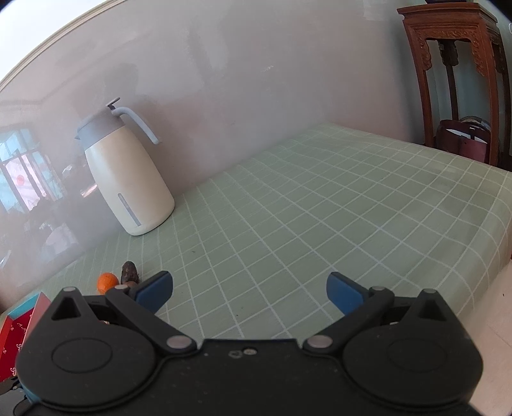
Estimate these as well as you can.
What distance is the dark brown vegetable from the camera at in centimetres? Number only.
30.8

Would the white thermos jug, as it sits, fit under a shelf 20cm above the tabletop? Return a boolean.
false

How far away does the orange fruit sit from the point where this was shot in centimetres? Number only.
30.8

